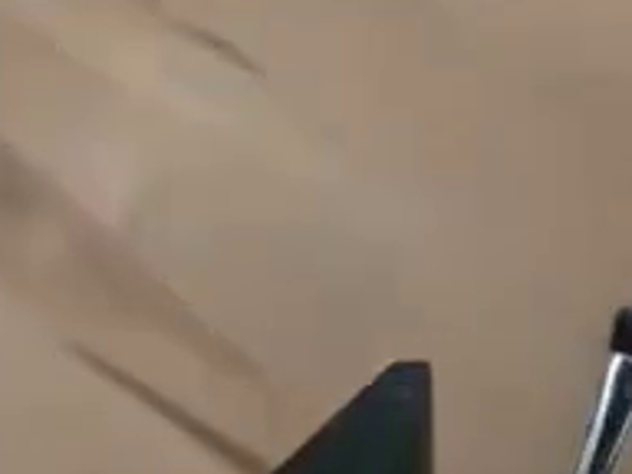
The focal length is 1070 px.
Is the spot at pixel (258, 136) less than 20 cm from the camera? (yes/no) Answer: Yes
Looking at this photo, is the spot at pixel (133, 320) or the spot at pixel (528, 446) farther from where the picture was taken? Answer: The spot at pixel (133, 320)
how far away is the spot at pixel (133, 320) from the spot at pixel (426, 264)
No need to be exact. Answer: 5 cm
